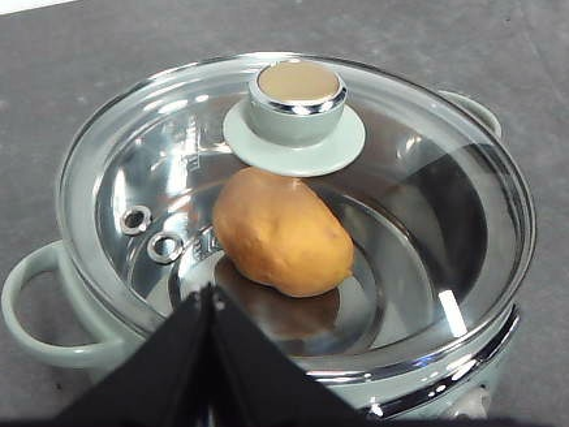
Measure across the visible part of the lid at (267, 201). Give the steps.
Physical span ≈ 23.4 cm
Edge pixels: (66, 159), (530, 257)
Span in the image = √((530 - 66)² + (257 - 159)²) = 474 px
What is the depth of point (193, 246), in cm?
39.1
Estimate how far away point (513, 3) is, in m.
0.743
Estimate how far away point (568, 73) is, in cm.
62.6
